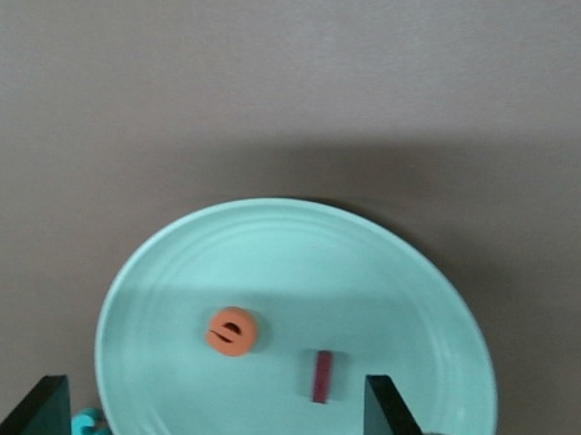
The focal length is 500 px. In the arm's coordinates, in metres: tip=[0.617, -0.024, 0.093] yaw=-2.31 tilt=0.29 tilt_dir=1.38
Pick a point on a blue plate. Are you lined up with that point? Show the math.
Blue plate: at (210, 426)
Where the gripper would land: (274, 277)
Gap right in the image ≈ -0.037 m
Gap up in the image ≈ -0.092 m
Image right, in the arm's axes = (cos(yaw), sin(yaw)) = (cos(-2.31), sin(-2.31)) = (-0.674, -0.739)
Image up, in the arm's axes = (-sin(yaw), cos(yaw)) = (0.739, -0.674)
Move = gap right × image right + gap up × image up = -0.037 × (-0.674, -0.739) + (-0.092) × (0.739, -0.674) = (-0.043, 0.089) m
Goal = tip + move = (0.617, -0.024) + (-0.043, 0.089) = (0.574, 0.065) m
Length of the move = √((-0.043)² + 0.089²) = 0.099 m
Lined up (within 0.02 m)? 0.099 ≥ 0.02, so no
